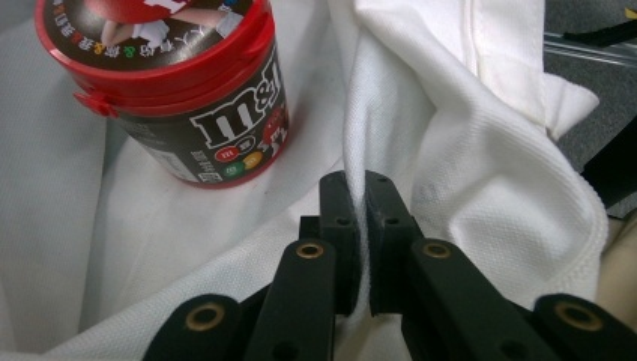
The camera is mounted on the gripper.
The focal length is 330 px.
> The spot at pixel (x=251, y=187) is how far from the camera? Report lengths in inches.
5.7 in.
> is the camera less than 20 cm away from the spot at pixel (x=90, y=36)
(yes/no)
Yes.
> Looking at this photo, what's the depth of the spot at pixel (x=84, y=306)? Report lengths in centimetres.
12.5 cm.
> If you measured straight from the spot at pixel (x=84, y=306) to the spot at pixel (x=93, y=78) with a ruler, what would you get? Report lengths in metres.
0.092 m.
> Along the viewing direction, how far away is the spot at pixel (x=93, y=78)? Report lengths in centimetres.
8.1 cm.
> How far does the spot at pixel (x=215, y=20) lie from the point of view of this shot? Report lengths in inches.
3.4 in.
